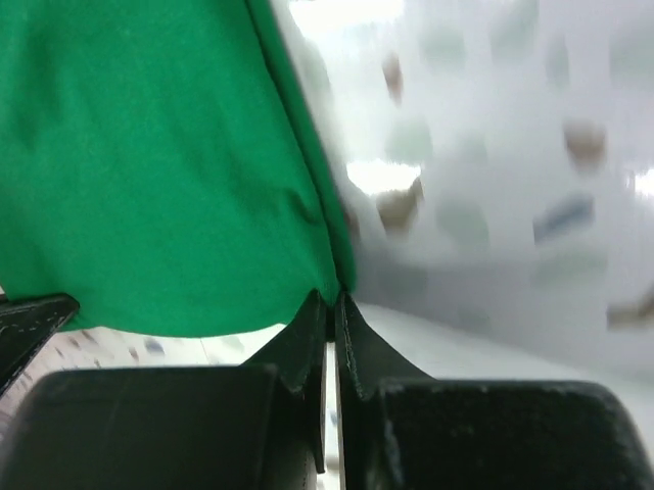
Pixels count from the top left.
Camera-to-pixel (13, 160) range (mm)? -> 194 mm
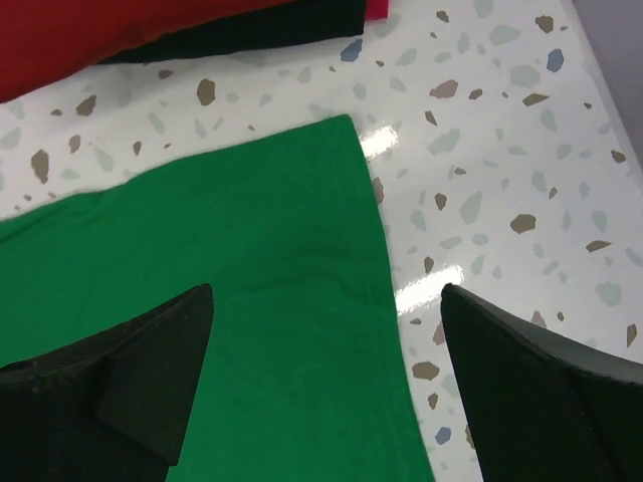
Camera-to-pixel (564, 439) range (mm)? -> 71 mm
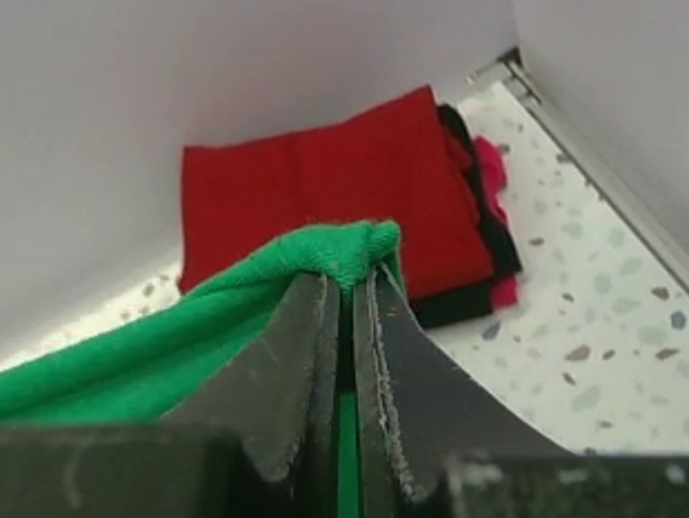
Camera-to-pixel (434, 172) range (mm)? -> 704 mm
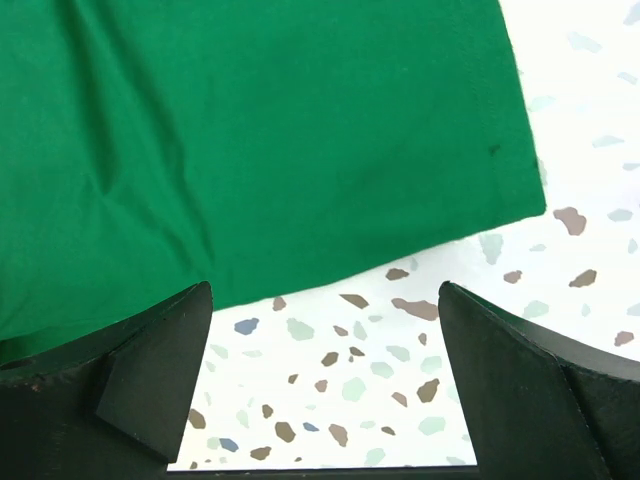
Camera-to-pixel (126, 444) range (mm)? -> 87 mm
